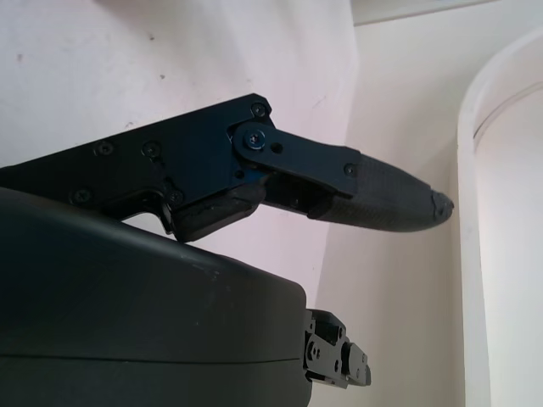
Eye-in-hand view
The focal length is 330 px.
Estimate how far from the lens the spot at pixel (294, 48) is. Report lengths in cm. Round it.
47 cm.
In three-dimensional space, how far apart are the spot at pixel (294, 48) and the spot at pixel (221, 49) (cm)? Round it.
19 cm.
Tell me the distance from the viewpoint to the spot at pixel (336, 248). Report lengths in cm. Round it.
64 cm.
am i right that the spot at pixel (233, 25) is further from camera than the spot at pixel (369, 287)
No.
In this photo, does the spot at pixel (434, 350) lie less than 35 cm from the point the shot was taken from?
No.
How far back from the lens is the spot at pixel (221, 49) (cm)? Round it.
30 cm.
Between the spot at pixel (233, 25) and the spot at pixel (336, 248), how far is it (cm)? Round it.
44 cm.
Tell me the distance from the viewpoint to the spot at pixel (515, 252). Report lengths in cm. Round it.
57 cm.
